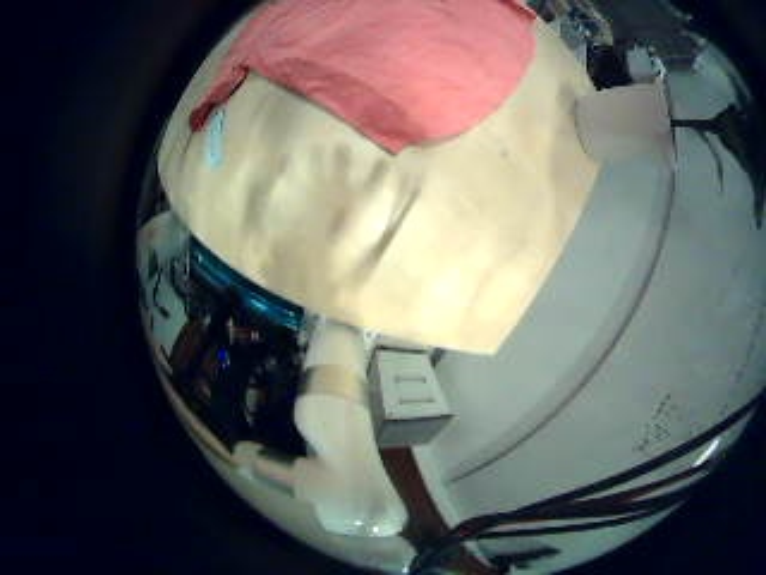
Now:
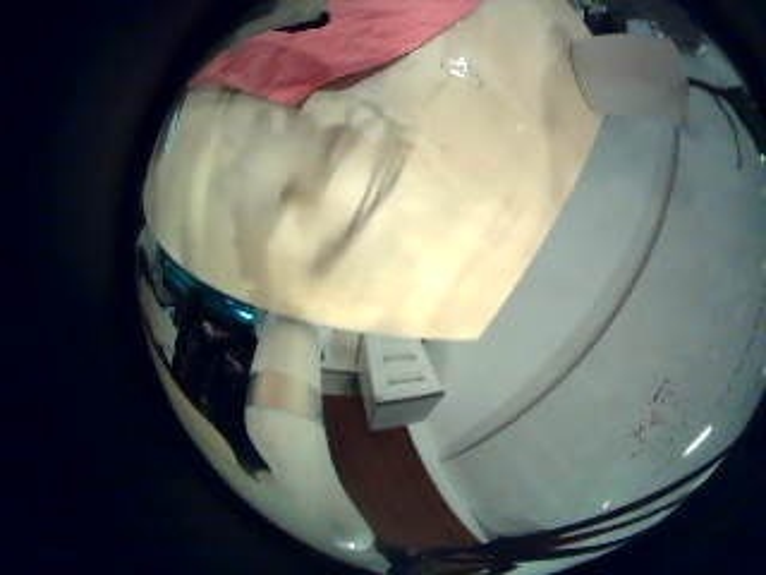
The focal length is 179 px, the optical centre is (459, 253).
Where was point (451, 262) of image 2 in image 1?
[477, 286]
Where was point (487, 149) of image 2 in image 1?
[507, 203]
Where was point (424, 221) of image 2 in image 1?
[461, 255]
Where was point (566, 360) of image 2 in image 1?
[572, 382]
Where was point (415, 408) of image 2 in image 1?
[422, 429]
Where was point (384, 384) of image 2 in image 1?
[393, 402]
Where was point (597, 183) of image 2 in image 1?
[600, 217]
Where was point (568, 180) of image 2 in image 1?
[569, 221]
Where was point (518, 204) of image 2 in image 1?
[528, 243]
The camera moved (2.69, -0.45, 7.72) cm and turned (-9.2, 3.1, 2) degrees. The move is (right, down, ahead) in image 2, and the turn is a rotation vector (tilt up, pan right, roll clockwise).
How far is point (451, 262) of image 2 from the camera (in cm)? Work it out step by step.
In image 1: (477, 286)
Lens distortion: small
Corrected for the turn = (477, 286) rotated by (9.2, -3.1, -2) degrees = (468, 256)
Parallax in x = 468 - 451 = 17 px
Pixels from centre = 468 - 459 = 9 px
Depth = (focal length * move right - pixels from centre * move ahead) / parallax = (179 * 2.69 - 9 * 7.72) / 17 = (481.51 - 69.48) / 17 = 412.03 / 17 = 24.2 cm
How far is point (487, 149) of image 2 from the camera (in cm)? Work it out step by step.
In image 1: (507, 203)
Lens distortion: too large to triangulate
Depth by eye ~ 19.9 cm
